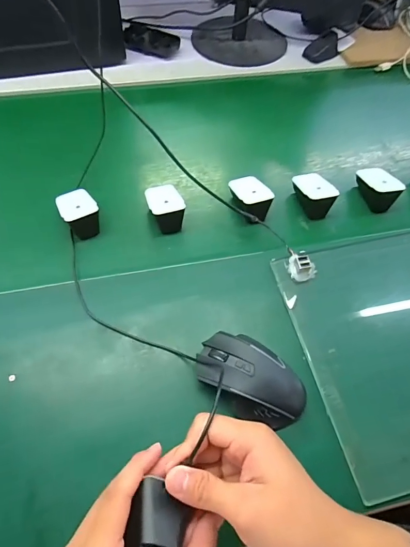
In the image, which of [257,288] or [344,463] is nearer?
[344,463]

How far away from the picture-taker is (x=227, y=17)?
709mm

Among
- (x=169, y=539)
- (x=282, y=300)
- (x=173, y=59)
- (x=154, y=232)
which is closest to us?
(x=169, y=539)

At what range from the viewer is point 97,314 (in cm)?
42.2

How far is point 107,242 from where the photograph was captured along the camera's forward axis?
0.491 metres

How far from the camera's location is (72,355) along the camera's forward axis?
1.317ft

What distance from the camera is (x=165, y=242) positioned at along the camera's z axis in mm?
507

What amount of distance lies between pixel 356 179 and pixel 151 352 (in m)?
0.402

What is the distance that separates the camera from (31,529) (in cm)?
36.0

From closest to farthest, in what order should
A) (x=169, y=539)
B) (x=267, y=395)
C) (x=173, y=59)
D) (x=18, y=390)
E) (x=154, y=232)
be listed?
(x=169, y=539), (x=267, y=395), (x=18, y=390), (x=154, y=232), (x=173, y=59)

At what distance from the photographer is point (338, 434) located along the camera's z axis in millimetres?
370

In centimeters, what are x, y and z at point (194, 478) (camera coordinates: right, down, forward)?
(-0.7, 14.4, 25.6)

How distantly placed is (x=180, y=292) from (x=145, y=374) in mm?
106

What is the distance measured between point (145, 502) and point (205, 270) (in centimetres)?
26.7

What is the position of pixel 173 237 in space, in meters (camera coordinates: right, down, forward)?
(-0.044, -0.051, 0.512)

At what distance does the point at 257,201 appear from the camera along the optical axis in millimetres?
483

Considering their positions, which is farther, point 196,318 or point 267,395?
point 196,318

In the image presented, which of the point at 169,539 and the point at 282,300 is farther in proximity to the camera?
the point at 282,300

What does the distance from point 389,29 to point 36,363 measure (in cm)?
93.5

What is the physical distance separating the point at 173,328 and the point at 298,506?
0.226 metres

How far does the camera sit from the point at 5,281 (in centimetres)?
60.8

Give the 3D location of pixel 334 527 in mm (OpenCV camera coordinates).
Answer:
(88, 174, 249)

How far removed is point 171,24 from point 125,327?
0.662 meters
